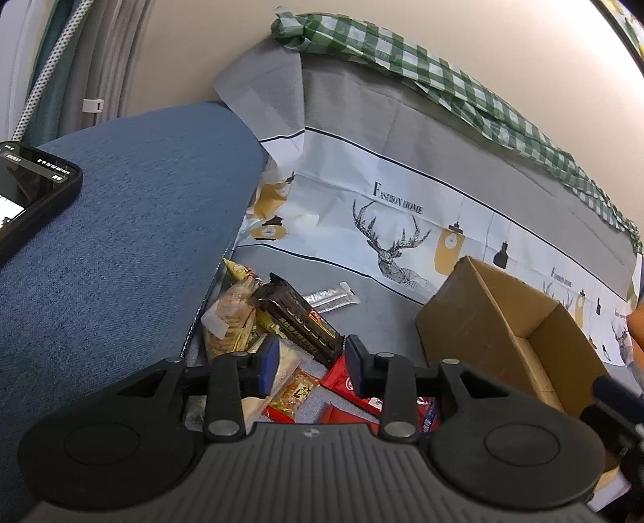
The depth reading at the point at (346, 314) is 391 mm.
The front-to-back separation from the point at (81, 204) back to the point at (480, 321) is 187 mm.
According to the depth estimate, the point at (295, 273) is 417 mm from the camera.
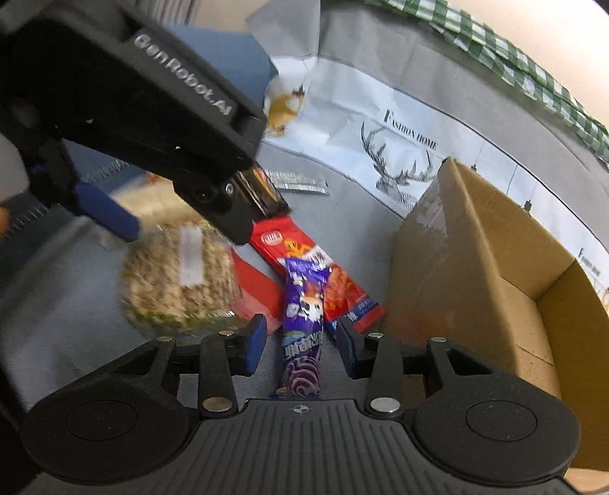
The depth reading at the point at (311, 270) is 229 mm.
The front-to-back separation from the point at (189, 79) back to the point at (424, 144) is 435 mm.
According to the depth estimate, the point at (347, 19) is 426 mm from the camera.
